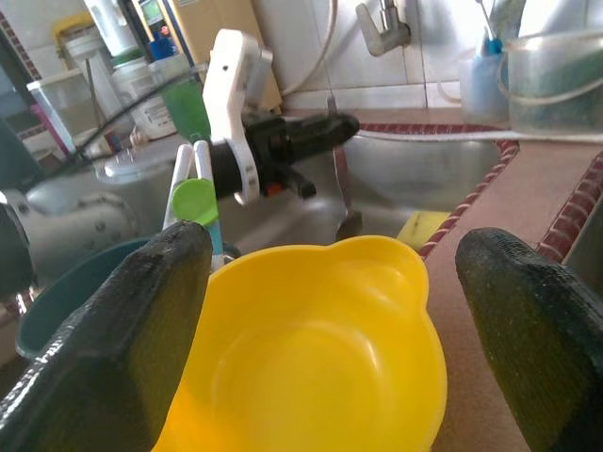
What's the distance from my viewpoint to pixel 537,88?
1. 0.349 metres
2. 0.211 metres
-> 1. 0.349 metres
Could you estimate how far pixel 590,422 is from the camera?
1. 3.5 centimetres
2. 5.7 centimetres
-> 2. 5.7 centimetres
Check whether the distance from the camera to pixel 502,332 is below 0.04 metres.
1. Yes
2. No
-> 2. No
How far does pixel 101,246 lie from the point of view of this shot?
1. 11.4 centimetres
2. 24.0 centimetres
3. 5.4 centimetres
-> 2. 24.0 centimetres
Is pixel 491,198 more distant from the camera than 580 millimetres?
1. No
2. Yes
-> 1. No
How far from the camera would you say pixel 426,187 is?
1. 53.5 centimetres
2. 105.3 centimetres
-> 1. 53.5 centimetres
